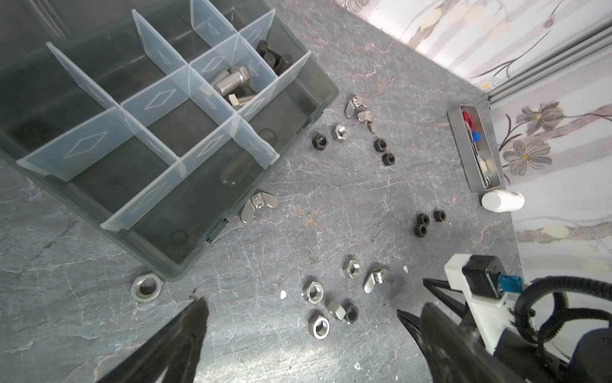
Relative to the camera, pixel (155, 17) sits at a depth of 226 millimetres.
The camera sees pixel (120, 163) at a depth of 217 millimetres.
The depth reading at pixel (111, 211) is 207 millimetres.
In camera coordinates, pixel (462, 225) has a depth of 465 millimetres.
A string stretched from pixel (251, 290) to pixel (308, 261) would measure 79 millimetres.
